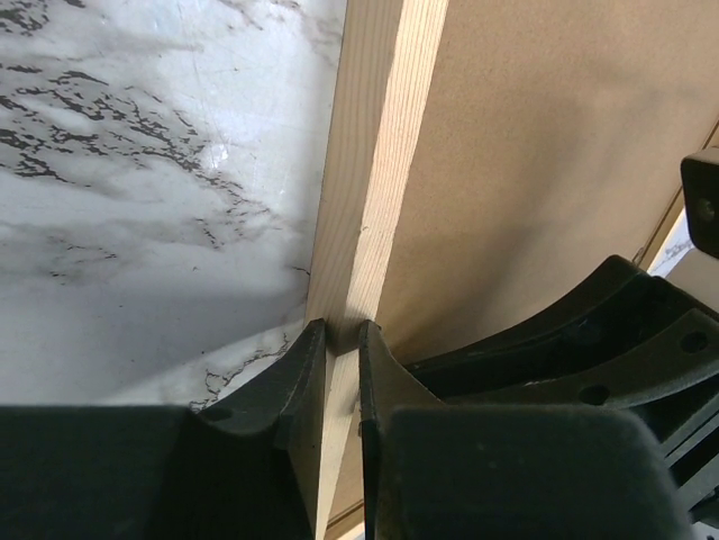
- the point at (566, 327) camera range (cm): 17.9
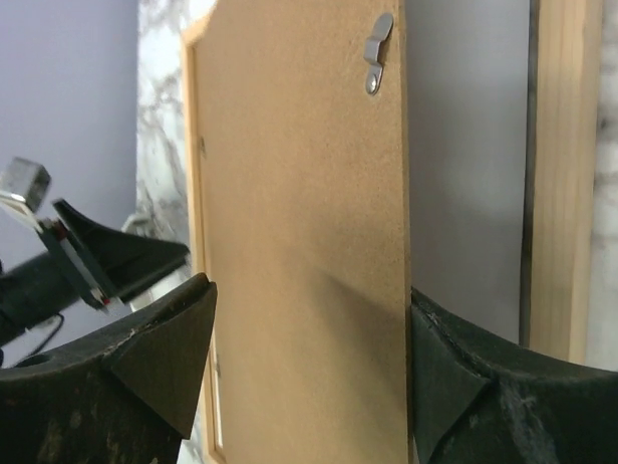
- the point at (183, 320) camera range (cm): 11.9
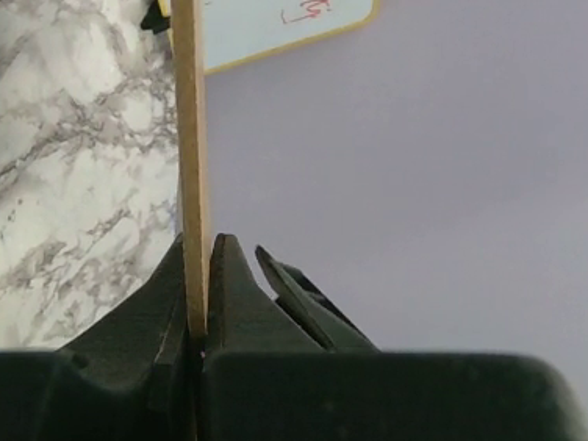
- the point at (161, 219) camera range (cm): 87.9
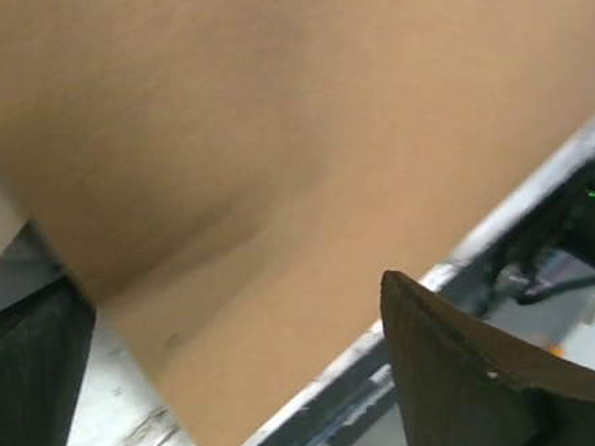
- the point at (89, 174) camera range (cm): 11.4
